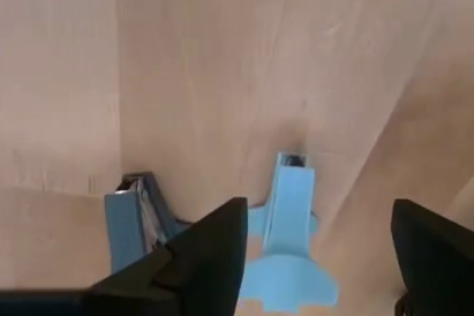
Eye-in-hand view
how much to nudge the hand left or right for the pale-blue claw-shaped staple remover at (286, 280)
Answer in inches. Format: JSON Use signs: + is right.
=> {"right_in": -0.4}
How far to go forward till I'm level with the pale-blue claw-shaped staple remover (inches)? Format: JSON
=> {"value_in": 0.6}
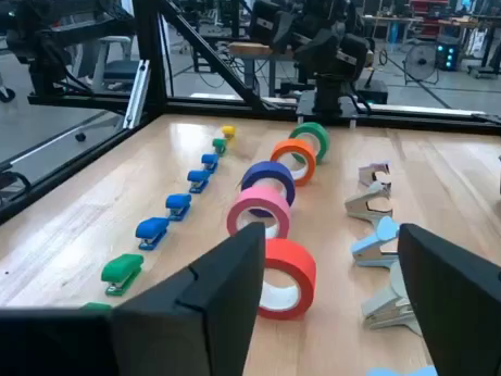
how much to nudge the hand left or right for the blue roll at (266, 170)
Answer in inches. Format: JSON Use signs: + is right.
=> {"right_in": -2.0}
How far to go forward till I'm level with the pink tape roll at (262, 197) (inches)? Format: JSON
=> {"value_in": 8.1}
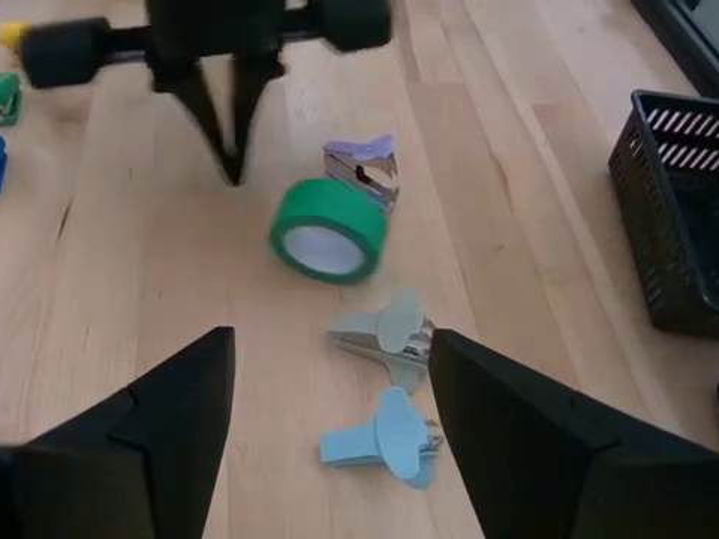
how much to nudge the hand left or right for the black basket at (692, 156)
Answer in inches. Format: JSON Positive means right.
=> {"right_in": 10.4}
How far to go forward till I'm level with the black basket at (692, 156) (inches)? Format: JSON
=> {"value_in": 9.5}
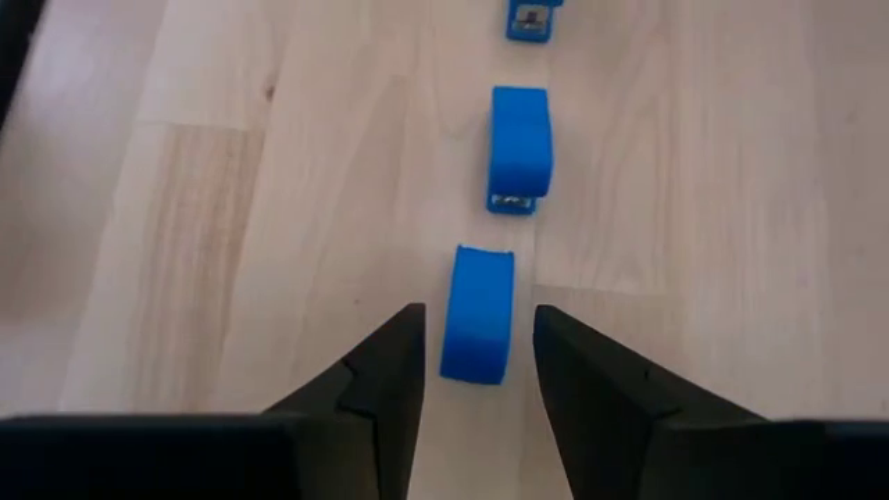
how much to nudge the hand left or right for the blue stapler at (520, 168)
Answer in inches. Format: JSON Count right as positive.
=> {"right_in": 0.5}
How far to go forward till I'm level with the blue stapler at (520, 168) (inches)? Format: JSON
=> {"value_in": 1.2}
